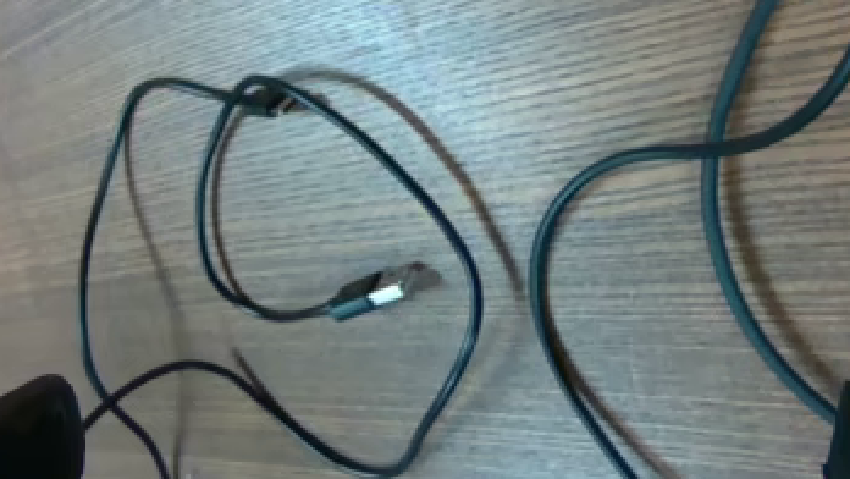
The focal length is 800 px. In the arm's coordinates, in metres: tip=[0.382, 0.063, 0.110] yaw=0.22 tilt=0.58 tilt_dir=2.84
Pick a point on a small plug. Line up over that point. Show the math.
Small plug: at (382, 289)
Where the gripper would land: (703, 210)
Error right in the picture ~ -0.098 m
Error up in the picture ~ -0.039 m
Picture right, in the arm's axes = (cos(yaw), sin(yaw)) = (cos(0.22), sin(0.22)) = (0.976, 0.218)
Picture up, in the arm's axes = (-sin(yaw), cos(yaw)) = (-0.218, 0.976)
Move = error right * picture right + error up * picture up = -0.098 * (0.976, 0.218) + (-0.039) * (-0.218, 0.976) = (-0.087, -0.059) m
New position = tip + move = (0.382, 0.063) + (-0.087, -0.059) = (0.295, 0.004) m
Distance to move = sqrt((-0.087)**2 + (-0.059)**2) = 0.105 m
Lined up to begin with (within 0.02 m)? 0.105 >= 0.02, so no
